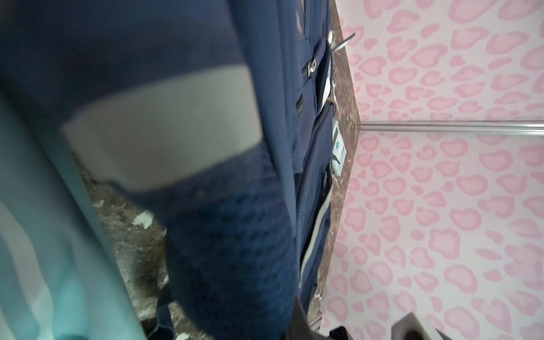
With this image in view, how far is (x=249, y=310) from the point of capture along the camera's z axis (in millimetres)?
63

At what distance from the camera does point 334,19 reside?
1.425 feet

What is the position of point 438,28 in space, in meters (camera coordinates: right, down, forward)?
(0.408, -0.311, 0.447)

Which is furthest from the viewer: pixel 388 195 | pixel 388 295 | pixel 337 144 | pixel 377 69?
pixel 388 195

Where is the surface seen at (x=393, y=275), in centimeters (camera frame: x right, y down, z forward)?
(44.2, 34.2, 65.6)

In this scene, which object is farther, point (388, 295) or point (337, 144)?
point (388, 295)

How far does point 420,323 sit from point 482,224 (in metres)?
0.690

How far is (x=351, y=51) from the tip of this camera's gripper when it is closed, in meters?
0.651

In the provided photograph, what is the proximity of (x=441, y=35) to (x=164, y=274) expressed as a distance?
712 mm

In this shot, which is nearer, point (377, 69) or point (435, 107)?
point (377, 69)

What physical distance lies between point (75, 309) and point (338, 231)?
814 millimetres

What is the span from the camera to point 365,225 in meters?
0.745

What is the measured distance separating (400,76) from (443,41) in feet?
0.411

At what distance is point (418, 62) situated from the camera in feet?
1.744

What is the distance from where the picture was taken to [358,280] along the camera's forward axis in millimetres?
700

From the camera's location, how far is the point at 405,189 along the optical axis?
0.719 m

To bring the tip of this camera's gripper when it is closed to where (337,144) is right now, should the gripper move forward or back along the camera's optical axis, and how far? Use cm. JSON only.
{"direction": "forward", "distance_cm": 43.8}

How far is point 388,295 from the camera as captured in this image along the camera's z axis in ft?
2.122

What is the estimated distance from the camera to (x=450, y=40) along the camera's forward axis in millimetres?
462

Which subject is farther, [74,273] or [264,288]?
[74,273]

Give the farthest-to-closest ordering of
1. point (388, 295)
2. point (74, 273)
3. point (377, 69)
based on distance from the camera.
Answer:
point (388, 295) → point (377, 69) → point (74, 273)

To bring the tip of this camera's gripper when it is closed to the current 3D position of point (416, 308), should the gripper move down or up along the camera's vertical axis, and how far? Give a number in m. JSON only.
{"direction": "down", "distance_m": 0.363}

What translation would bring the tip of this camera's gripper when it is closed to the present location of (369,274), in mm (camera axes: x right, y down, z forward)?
(377, 306, 594)

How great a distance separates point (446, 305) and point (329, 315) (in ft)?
1.188

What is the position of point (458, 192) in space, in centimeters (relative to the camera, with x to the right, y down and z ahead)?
(65.1, 7.2, 64.1)

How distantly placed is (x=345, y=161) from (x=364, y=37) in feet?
1.174

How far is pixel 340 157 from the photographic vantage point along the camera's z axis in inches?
22.53
